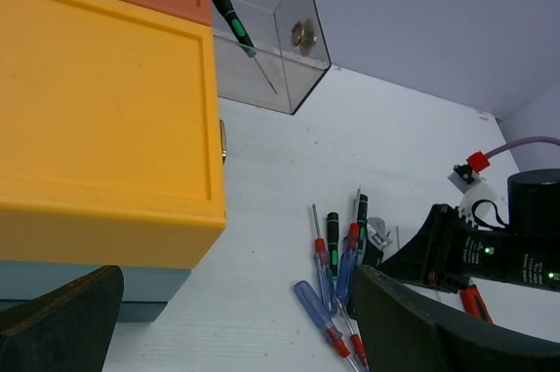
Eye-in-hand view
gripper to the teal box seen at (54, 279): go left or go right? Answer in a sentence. In the photo, the teal box seen at (54, 279) is found to the left of the gripper.
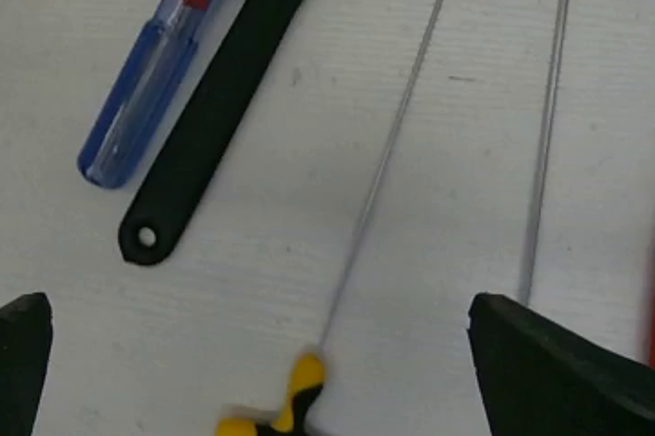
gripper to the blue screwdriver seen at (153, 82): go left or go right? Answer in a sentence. In the photo, the blue screwdriver seen at (153, 82) is found to the left of the gripper.
